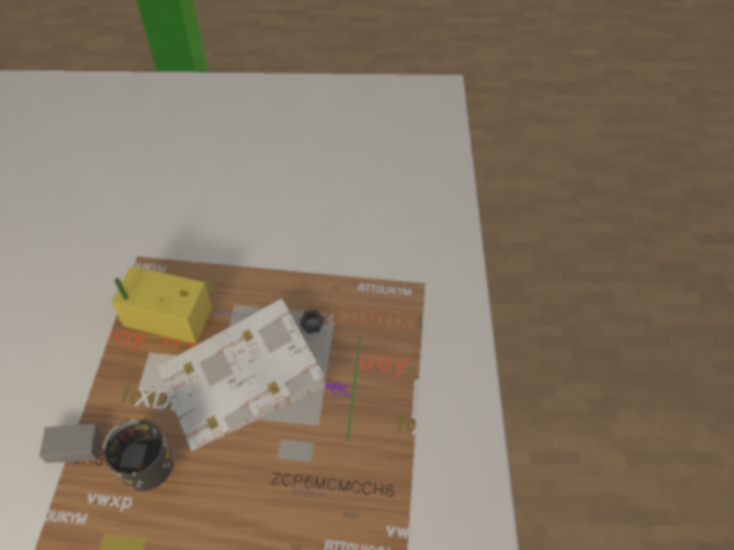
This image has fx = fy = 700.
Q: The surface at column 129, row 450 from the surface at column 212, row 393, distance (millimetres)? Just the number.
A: 107
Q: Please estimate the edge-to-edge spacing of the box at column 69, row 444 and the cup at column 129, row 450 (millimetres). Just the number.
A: 24
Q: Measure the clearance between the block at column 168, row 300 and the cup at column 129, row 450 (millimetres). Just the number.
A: 122
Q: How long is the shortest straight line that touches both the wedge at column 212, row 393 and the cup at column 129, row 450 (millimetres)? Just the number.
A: 19
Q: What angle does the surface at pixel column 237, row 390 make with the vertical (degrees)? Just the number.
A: 79
